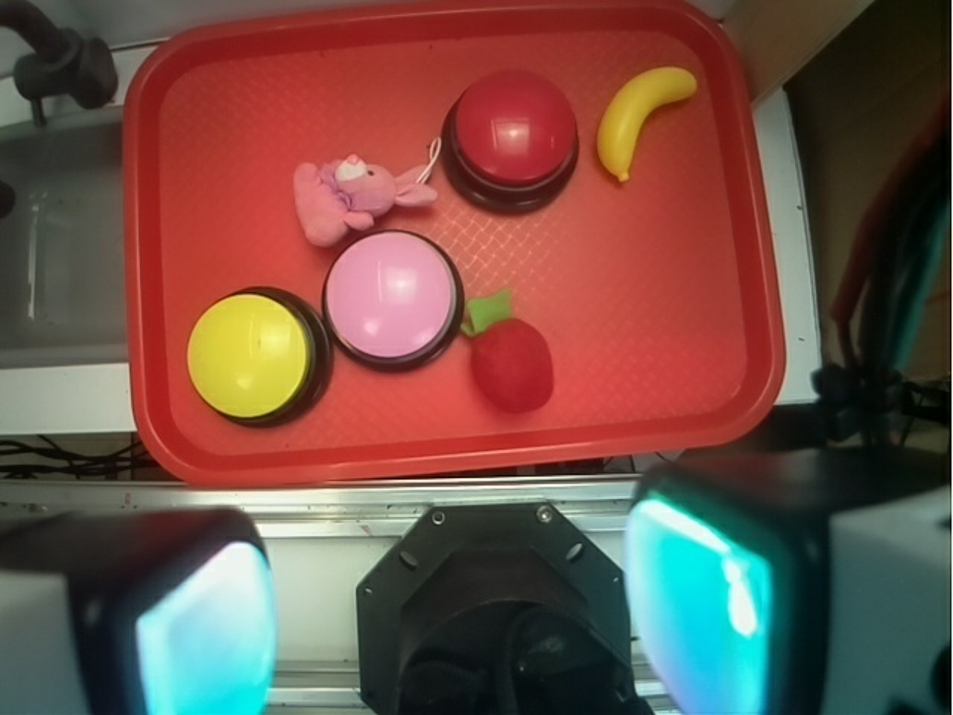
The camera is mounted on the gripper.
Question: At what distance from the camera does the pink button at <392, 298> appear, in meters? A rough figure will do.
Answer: ~0.27 meters

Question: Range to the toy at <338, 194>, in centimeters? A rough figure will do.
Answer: ~28 centimeters

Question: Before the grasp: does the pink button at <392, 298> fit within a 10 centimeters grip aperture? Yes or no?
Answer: Yes

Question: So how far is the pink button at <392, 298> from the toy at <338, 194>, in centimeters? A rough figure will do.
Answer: ~7 centimeters

